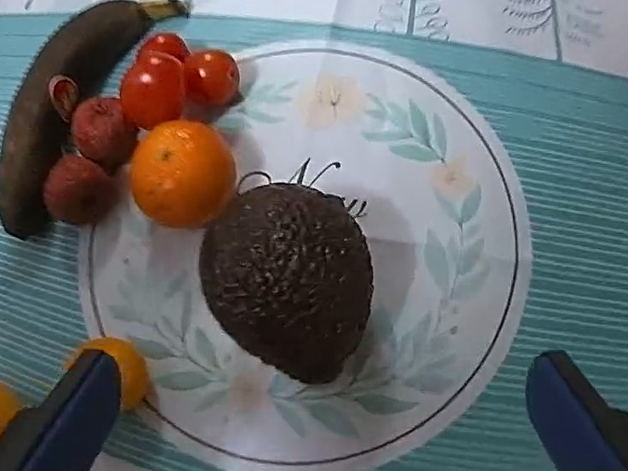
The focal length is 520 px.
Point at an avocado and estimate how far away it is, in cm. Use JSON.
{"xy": [286, 268], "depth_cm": 16.0}
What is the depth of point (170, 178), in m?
0.198
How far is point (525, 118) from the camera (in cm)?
23.2
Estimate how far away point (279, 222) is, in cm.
16.7
